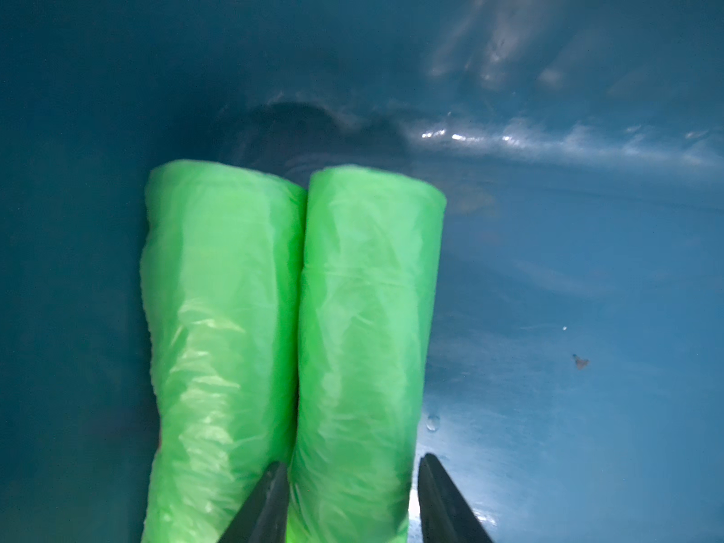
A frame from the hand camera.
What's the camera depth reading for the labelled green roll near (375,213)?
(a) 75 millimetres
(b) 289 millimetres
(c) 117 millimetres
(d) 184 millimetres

(a)

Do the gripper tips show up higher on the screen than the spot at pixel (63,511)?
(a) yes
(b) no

(a)

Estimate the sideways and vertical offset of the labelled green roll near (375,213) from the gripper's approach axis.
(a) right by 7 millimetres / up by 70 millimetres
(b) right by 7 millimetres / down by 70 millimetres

(a)

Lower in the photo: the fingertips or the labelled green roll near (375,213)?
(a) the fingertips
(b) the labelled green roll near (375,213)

(a)

